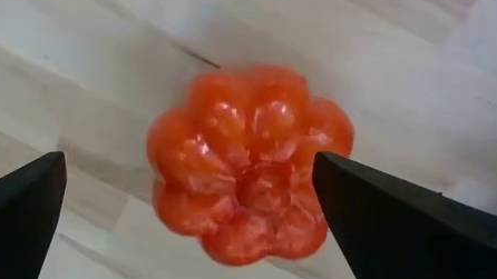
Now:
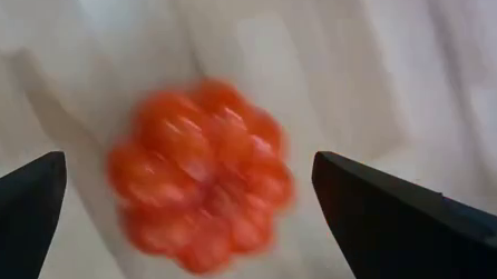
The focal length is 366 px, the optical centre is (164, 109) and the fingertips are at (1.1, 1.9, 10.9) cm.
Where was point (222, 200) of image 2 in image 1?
[263, 193]
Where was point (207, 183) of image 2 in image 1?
[248, 171]
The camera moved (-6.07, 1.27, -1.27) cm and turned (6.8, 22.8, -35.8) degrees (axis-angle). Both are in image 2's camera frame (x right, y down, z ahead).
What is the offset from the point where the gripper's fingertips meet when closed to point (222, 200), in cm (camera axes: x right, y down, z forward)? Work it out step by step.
Match in image 1: (263, 193)
Lens distortion: small
With the camera's turn undone = (263, 193) rotated by (-6.8, -22.8, 35.8) degrees = (40, 237)
Shift in x = 40 − 222 = -182 px
Pixels from centre = 40 − 164 = -124 px
Depth = (focal length × move right − pixels from centre × move ahead) / shift = (366 × (-6.07) − (-124) × (-1.27)) / (-182) = (-2221.62 − 157.48) / (-182) = -2379.1 / (-182) = 13.1 cm
Right of the camera = (x − centre x) × depth / focal length = (222 − 164) × 13.1 / 366 = 2.1 cm
Down from the camera = (y − centre y) × depth / focal length = (200 − 109) × 13.1 / 366 = 3.3 cm
Offset = (right, down, depth) − fingertips = (2.1, 3.3, 13.1) − (1.1, 1.9, 10.9) = (1.0, 1.4, 2.2) cm
If I closed now, would that point be between the fingertips? no
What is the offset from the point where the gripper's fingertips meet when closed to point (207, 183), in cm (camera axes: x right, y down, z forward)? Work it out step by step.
Match in image 1: (248, 171)
Lens distortion: small
With the camera's turn undone = (248, 171) rotated by (-6.8, -22.8, 35.8) degrees = (41, 209)
Shift in x = 41 − 207 = -166 px
Pixels from centre = 41 − 164 = -123 px
Depth = (focal length × move right − pixels from centre × move ahead) / shift = (366 × (-6.07) − (-123) × (-1.27)) / (-166) = (-2221.62 − 156.21) / (-166) = -2377.83 / (-166) = 14.3 cm
Right of the camera = (x − centre x) × depth / focal length = (207 − 164) × 14.3 / 366 = 1.7 cm
Down from the camera = (y − centre y) × depth / focal length = (183 − 109) × 14.3 / 366 = 2.9 cm
Offset = (right, down, depth) − fingertips = (1.7, 2.9, 14.3) − (1.1, 1.9, 10.9) = (0.6, 1.0, 3.4) cm
If I closed now, would that point be between the fingertips? no
